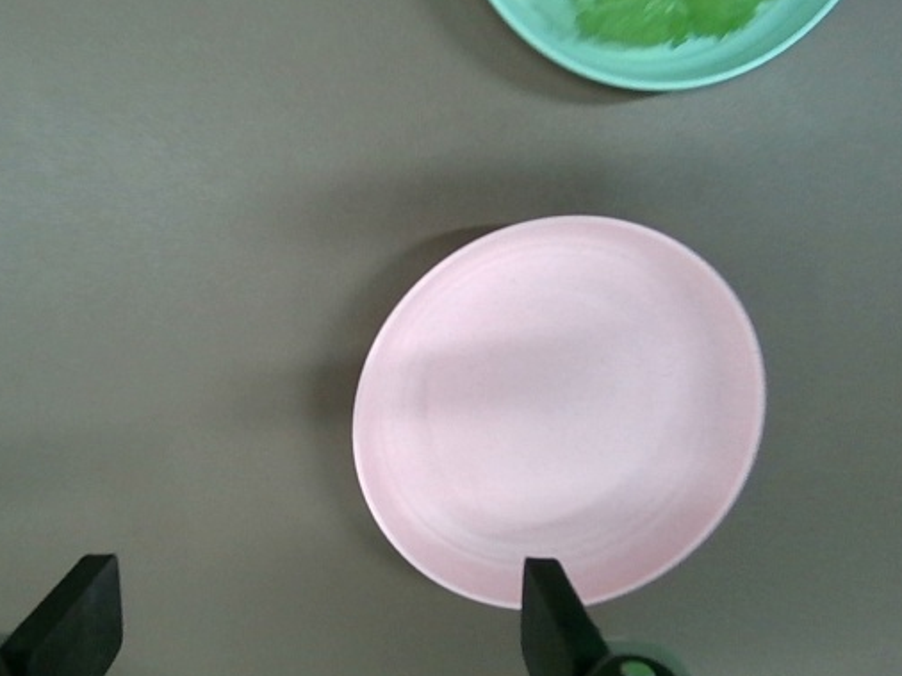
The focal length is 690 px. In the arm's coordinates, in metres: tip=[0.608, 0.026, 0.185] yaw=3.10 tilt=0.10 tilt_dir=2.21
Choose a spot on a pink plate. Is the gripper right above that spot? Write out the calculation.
Pink plate: pixel (562, 400)
Where the gripper would land: (319, 401)
Offset right in the picture ≈ 0.123 m
Offset up in the picture ≈ -0.004 m
Picture right, in the arm's axes = (cos(yaw), sin(yaw)) = (cos(3.10), sin(3.10)) = (-0.999, 0.042)
Picture up, in the arm's axes = (-sin(yaw), cos(yaw)) = (-0.042, -0.999)
Move = offset right × picture right + offset up × picture up = 0.123 × (-0.999, 0.042) + (-0.004) × (-0.042, -0.999) = (-0.123, 0.009) m
Target = tip + move = (0.608, 0.026) + (-0.123, 0.009) = (0.485, 0.035) m
Distance to move = √((-0.123)² + 0.009²) = 0.123 m
Lined up (within 0.02 m)? 0.123 ≥ 0.02, so no
